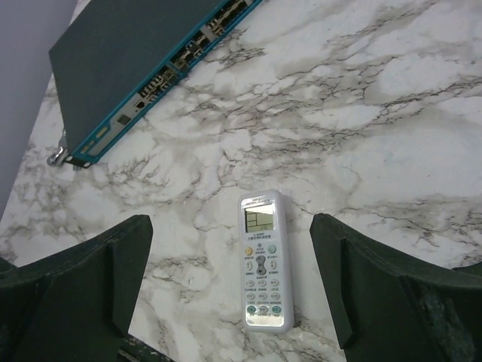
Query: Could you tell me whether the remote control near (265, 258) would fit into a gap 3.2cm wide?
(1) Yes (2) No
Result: (2) No
